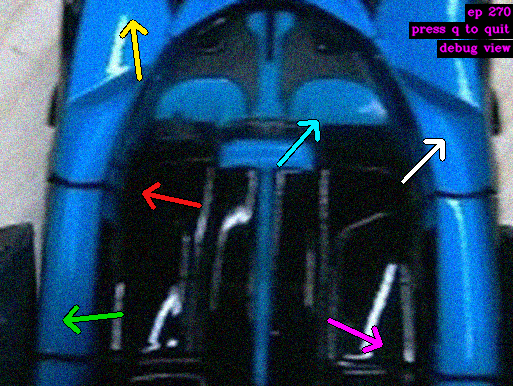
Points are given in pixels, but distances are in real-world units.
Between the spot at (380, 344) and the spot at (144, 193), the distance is 3.3 centimetres.
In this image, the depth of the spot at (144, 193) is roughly 7.9 centimetres.
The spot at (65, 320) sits 7.7 centimetres from the camera.
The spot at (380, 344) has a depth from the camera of 7.3 centimetres.
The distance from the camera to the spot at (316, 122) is 8.2 centimetres.
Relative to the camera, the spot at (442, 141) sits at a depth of 8.4 centimetres.
